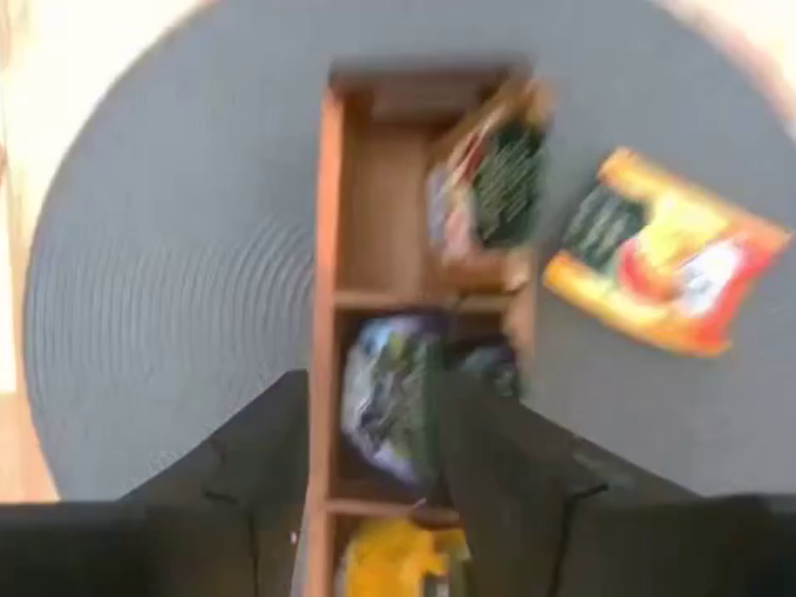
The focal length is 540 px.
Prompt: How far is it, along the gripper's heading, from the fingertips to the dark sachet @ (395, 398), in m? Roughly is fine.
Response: 0.07 m

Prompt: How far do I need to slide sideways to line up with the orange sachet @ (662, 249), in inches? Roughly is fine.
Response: 5 in to the right

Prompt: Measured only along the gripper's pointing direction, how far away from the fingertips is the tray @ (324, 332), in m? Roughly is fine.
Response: 0.09 m

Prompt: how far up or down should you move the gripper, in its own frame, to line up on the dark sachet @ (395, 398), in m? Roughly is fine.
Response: 0.04 m down

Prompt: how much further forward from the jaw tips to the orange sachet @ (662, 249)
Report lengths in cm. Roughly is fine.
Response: 12 cm

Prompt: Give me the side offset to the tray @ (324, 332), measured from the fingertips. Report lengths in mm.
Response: 12 mm to the left

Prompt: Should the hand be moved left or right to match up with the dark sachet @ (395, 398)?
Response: right

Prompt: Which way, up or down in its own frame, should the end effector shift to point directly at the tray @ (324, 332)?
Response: down

